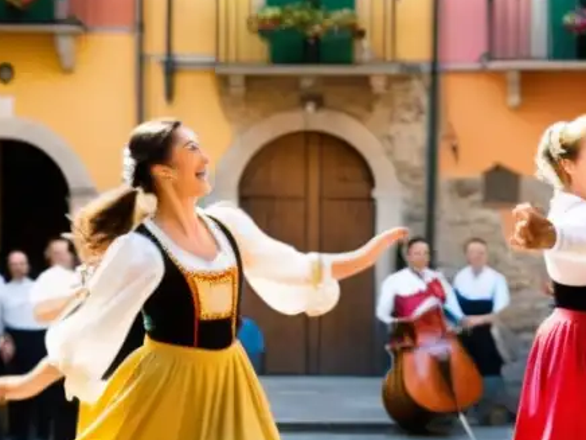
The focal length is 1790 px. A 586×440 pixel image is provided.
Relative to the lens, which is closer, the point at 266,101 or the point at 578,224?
the point at 578,224

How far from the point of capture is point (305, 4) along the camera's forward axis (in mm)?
20131

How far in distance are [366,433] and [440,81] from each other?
587cm

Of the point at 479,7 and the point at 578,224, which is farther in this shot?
the point at 479,7

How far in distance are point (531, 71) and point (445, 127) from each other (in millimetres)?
1154

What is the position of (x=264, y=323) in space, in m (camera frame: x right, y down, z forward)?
(-0.34, 1.21, 20.94)

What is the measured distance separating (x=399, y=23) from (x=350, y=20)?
697 millimetres

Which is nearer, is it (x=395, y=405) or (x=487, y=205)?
(x=395, y=405)

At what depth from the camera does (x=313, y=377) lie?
20515mm

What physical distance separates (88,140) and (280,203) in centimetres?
234

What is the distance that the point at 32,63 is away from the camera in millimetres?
20565

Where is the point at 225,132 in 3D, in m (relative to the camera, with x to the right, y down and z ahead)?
(-0.78, -1.00, 20.72)

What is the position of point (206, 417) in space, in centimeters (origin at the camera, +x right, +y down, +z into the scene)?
(-27, 61, 546)

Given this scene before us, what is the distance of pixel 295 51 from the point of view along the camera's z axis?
20.2 metres

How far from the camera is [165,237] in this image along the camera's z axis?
560 cm

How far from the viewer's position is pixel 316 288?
5.92 m

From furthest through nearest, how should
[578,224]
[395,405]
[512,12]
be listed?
[512,12] > [395,405] > [578,224]

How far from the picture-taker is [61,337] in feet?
18.3

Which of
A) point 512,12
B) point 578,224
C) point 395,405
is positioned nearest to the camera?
point 578,224

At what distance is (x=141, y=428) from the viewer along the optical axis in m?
5.45

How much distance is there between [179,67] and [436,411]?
703 centimetres

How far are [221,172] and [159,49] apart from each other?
1574mm

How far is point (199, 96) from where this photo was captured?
67.8ft
